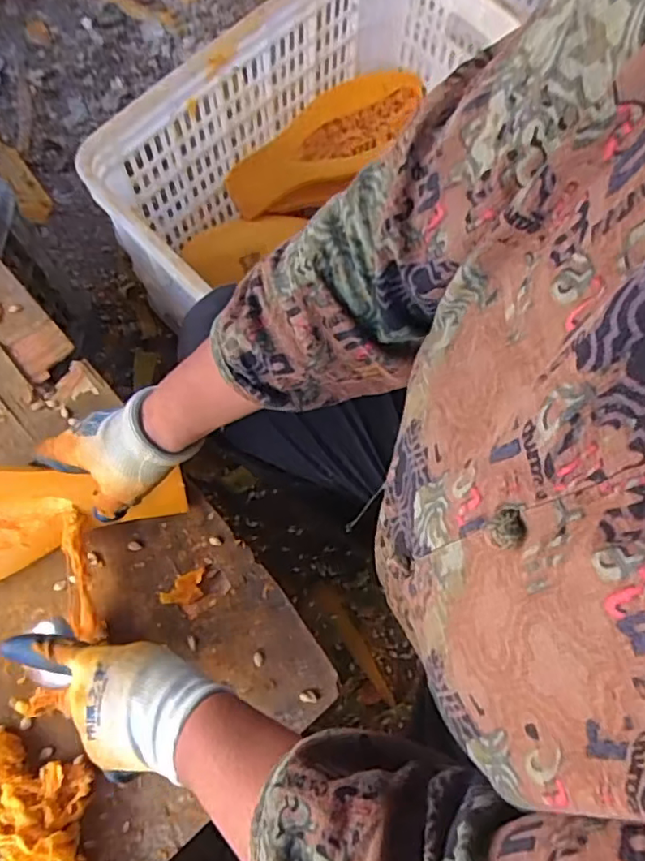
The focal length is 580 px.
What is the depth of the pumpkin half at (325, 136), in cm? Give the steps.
Edges: (241, 218), (414, 74)
Physical size ~ 33.8 cm
Size in the image = sqrt((414 - 241)**2 + (218 - 74)**2) = 225 px
Distance from the camera = focal length * physical size / size in the image = 580 * 33.8 / 225 = 87.1 cm
